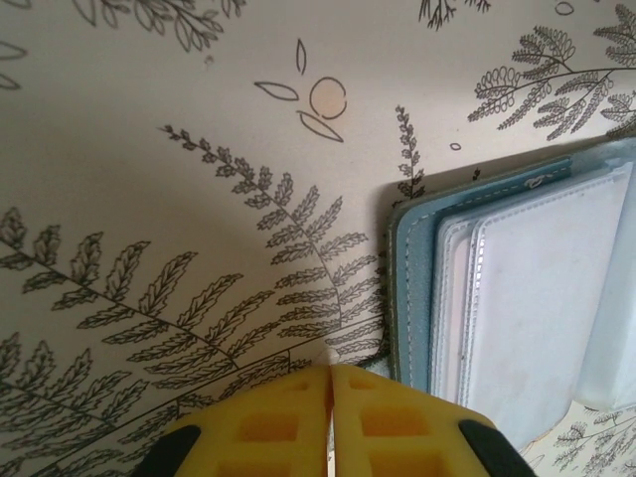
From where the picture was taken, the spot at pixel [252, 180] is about 68 mm away.
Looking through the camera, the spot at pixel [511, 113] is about 90 mm away.
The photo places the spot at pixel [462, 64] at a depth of 79 mm.
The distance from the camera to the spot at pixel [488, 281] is 94 mm.
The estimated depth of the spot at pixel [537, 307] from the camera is 108 mm.
